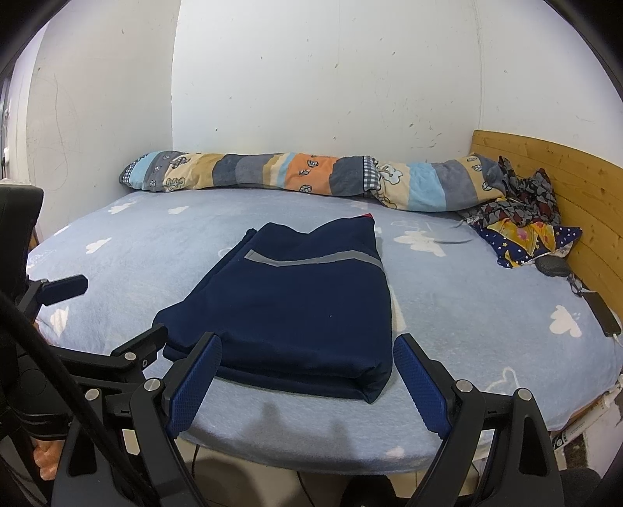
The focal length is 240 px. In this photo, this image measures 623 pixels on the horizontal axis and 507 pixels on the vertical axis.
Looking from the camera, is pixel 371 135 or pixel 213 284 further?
pixel 371 135

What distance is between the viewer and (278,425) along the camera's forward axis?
7.83 inches

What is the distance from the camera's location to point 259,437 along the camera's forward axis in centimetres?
18.7

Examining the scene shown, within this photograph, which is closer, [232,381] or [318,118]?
[232,381]

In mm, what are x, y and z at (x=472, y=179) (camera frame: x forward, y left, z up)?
(625, -549, 301)

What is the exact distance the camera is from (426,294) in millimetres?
359

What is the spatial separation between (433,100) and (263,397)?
4.940 feet

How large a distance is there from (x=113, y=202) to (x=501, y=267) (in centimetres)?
150.3

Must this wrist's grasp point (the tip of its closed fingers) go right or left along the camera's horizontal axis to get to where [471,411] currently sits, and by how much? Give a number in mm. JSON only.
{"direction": "right", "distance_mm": 54}

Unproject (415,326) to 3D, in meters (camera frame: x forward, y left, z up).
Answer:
(0.299, -0.147, -0.077)

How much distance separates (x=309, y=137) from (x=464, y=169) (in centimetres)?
86.7

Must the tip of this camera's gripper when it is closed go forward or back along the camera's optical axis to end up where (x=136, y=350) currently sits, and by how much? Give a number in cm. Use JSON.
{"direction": "back", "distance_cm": 2.3}

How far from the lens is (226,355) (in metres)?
0.222

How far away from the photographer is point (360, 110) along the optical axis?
108.2cm

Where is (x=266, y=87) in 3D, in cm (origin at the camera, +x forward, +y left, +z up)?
(106.3, 24.1, 103.4)

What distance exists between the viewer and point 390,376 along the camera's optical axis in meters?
0.242

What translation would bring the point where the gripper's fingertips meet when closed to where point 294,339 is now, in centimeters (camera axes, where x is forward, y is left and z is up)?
(9.0, 1.4, -2.9)

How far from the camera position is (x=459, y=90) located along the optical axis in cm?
87.6

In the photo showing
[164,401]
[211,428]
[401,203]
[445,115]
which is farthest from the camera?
[445,115]

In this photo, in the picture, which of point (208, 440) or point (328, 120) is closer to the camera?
point (208, 440)

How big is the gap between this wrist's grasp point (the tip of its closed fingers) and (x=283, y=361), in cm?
9.6

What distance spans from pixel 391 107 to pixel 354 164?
66.3 cm

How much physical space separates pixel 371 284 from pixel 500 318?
255 mm

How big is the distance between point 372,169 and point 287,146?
2.341 ft

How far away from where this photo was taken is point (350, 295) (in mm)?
271

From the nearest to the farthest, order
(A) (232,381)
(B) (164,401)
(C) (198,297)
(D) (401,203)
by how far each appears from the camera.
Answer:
(B) (164,401) → (A) (232,381) → (C) (198,297) → (D) (401,203)

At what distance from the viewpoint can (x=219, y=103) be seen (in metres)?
1.128
